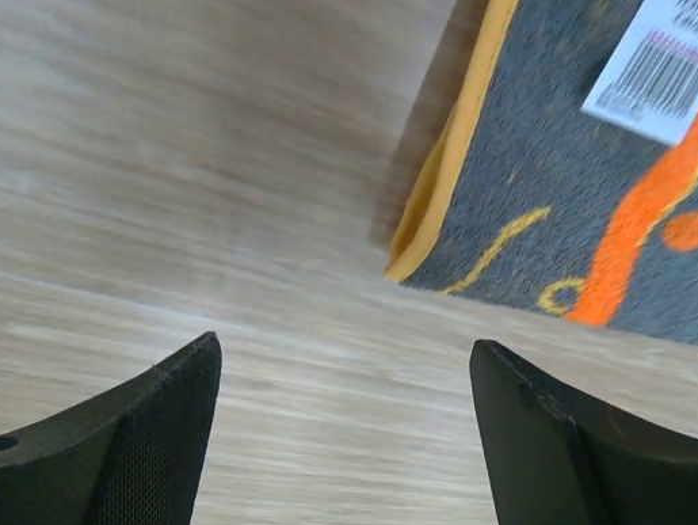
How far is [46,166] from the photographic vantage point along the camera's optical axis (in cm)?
13.8

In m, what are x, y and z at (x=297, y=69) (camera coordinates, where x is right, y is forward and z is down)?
(-0.013, 0.133, -0.047)

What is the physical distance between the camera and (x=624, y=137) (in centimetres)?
14.8

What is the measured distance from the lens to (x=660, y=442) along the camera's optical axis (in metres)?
0.074

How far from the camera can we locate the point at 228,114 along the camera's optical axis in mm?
137

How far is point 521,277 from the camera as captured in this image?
0.169 meters

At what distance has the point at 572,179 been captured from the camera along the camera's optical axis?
15.5 cm

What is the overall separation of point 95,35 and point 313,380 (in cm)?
12.7

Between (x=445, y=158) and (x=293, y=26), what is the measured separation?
5.0cm

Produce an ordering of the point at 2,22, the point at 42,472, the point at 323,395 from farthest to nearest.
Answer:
the point at 323,395 → the point at 2,22 → the point at 42,472

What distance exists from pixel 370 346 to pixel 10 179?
0.392ft

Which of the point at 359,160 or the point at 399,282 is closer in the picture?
the point at 359,160

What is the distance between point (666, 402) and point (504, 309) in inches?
4.45

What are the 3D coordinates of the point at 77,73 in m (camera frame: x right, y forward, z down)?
(-0.063, 0.127, -0.044)

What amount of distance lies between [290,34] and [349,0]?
1.6 centimetres

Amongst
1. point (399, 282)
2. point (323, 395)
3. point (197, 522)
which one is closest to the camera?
point (399, 282)

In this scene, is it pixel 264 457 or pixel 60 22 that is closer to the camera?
pixel 60 22

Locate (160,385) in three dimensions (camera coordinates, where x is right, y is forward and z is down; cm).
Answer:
(-3.8, 10.6, 2.5)

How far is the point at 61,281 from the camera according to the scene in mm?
157

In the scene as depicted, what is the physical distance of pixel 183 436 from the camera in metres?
0.117

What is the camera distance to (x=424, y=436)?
225 mm

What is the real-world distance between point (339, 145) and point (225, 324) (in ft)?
0.232
